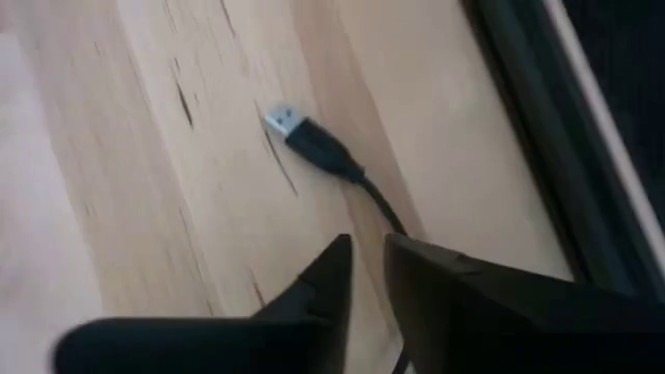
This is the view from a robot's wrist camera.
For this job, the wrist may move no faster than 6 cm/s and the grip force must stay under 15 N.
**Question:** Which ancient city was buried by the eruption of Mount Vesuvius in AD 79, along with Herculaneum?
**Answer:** Pompeii was buried by the eruption along with Herculaneum.

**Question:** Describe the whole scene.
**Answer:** A black cable with a silver-tipped USB plug lies on a pale wooden surface with dark grain streaks. Black gripper fingers reach in from the bottom edge, and a dark object with a long straight edge fills the right side. The picture is slightly blurry.

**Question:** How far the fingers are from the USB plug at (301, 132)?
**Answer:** Roughly 6 cm.

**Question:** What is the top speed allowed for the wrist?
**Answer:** 6 cm/s

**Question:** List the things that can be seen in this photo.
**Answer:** USB cable, wooden surface, dark-edged object, black gripper fingers

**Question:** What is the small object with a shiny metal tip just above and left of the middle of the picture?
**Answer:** It is a USB plug on the end of a black cable.

